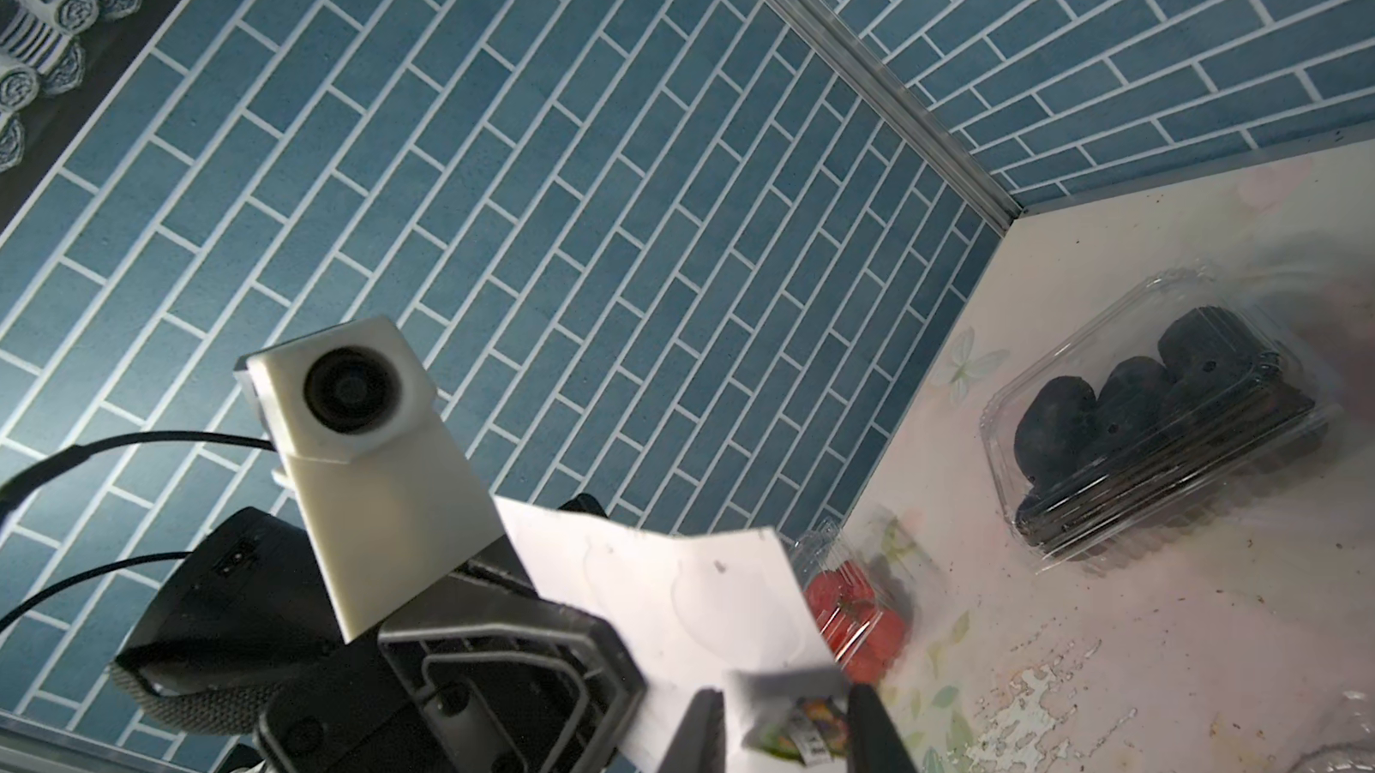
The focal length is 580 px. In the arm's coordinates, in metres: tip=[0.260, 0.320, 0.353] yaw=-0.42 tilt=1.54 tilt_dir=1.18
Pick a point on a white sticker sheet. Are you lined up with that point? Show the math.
White sticker sheet: pixel (694, 593)
Going straight down, the gripper lands at: (773, 708)
Gap right in the image ≈ 0.008 m (measured in the arm's xy plane; from this camera angle, the point appears left of the landing spot)
Gap up in the image ≈ 0.004 m
Image right, in the arm's axes = (cos(yaw), sin(yaw)) = (cos(-0.42), sin(-0.42)) = (0.913, -0.408)
Image up, in the arm's axes = (-sin(yaw), cos(yaw)) = (0.408, 0.913)
Move = gap right × image right + gap up × image up = 0.008 × (0.913, -0.408) + 0.004 × (0.408, 0.913) = (0.009, 0.000) m
New position = tip + move = (0.260, 0.320) + (0.009, 0.000) = (0.269, 0.320) m
Length of the move = √(0.009² + 0.000²) = 0.009 m
Lined up (within 0.02 m)? 0.009 < 0.02, so yes
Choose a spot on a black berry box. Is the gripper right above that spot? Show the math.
Black berry box: pixel (1158, 423)
Going straight down, the gripper lands at: (773, 708)
Gap right in the image ≈ 0.068 m
Gap up in the image ≈ 0.253 m
Image right, in the arm's axes = (cos(yaw), sin(yaw)) = (cos(-0.42), sin(-0.42)) = (0.913, -0.408)
Image up, in the arm's axes = (-sin(yaw), cos(yaw)) = (0.408, 0.913)
Move = gap right × image right + gap up × image up = 0.068 × (0.913, -0.408) + 0.253 × (0.408, 0.913) = (0.165, 0.203) m
New position = tip + move = (0.260, 0.320) + (0.165, 0.203) = (0.425, 0.523) m
Length of the move = √(0.165² + 0.203²) = 0.262 m
Lined up (within 0.02 m)? 0.262 ≥ 0.02, so no
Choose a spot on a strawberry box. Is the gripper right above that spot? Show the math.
Strawberry box: pixel (855, 619)
Going straight down, the gripper lands at: (773, 708)
Gap right in the image ≈ -0.211 m (measured in the arm's xy plane; from this camera angle, the point appears right of the landing spot)
Gap up in the image ≈ 0.293 m
Image right, in the arm's axes = (cos(yaw), sin(yaw)) = (cos(-0.42), sin(-0.42)) = (0.913, -0.408)
Image up, in the arm's axes = (-sin(yaw), cos(yaw)) = (0.408, 0.913)
Move = gap right × image right + gap up × image up = -0.211 × (0.913, -0.408) + 0.293 × (0.408, 0.913) = (-0.073, 0.354) m
New position = tip + move = (0.260, 0.320) + (-0.073, 0.354) = (0.187, 0.674) m
Length of the move = √((-0.073)² + 0.354²) = 0.361 m
Lined up (within 0.02 m)? 0.361 ≥ 0.02, so no
